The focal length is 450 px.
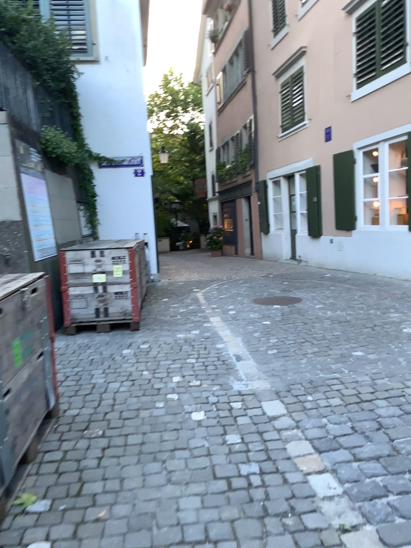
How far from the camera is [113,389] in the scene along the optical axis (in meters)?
3.38

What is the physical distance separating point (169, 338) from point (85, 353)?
0.86 m

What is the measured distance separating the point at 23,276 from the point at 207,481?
1.49 m

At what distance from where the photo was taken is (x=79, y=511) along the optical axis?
202 centimetres

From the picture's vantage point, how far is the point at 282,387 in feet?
10.8

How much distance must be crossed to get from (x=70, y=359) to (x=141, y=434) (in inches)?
66.0

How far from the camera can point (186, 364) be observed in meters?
3.89

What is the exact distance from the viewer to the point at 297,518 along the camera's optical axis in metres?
1.91

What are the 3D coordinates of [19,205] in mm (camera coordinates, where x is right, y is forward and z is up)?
(-1889, 4621, 637)

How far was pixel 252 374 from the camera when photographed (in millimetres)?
3586

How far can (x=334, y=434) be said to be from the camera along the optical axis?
2.56m

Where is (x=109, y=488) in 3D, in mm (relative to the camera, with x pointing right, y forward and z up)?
(-459, 2182, -1059)

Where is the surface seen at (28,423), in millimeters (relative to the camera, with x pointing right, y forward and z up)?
(-956, 2453, -843)

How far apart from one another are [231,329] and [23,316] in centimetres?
289

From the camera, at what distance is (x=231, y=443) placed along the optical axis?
253 centimetres

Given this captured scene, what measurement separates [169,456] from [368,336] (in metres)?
2.57

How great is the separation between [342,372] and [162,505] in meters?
1.91

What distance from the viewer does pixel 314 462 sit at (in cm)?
230
